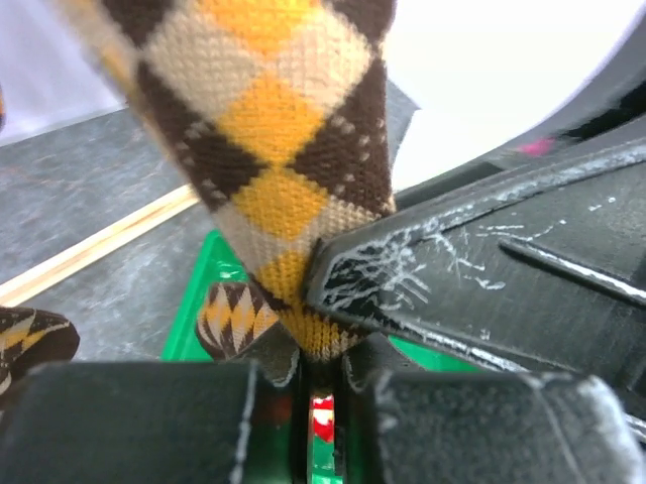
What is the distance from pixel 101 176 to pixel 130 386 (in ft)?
1.936

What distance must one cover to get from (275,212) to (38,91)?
619mm

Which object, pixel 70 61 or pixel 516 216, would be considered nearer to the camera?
pixel 516 216

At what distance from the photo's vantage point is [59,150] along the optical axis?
538 millimetres

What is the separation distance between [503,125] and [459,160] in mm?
136

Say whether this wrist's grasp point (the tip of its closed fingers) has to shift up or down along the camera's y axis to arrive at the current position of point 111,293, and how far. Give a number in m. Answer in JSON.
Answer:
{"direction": "down", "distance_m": 0.041}

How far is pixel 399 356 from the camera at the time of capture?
0.081 m

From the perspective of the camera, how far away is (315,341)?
0.277 ft

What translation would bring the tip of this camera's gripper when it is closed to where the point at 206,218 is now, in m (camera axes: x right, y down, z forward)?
(-0.168, -0.053, 0.397)

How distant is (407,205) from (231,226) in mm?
36

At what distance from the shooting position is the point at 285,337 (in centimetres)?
9.3

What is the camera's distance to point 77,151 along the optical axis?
54.5 centimetres

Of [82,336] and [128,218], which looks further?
[128,218]

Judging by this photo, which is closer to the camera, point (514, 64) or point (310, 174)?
point (310, 174)

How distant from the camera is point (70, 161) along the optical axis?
0.534 m

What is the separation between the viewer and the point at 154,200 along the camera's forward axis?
53.9 centimetres

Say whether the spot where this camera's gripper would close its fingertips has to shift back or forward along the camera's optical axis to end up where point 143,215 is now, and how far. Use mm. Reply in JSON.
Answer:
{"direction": "forward", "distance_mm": 330}

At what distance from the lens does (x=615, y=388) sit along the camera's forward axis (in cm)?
7.9

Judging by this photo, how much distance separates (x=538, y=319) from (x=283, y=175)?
54 mm

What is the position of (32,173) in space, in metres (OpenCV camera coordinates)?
(-0.387, -0.091, 0.511)

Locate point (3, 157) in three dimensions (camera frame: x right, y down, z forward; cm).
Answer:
(-42.6, -11.2, 51.2)

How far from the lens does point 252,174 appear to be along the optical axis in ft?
0.202

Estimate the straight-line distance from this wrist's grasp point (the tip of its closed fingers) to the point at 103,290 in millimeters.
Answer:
411

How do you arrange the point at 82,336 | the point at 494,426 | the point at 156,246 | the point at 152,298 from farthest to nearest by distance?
the point at 156,246
the point at 152,298
the point at 82,336
the point at 494,426

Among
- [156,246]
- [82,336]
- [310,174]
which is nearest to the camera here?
[310,174]

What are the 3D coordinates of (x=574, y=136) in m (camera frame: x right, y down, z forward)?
(0.059, -0.026, 0.095)

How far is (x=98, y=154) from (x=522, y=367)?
614mm
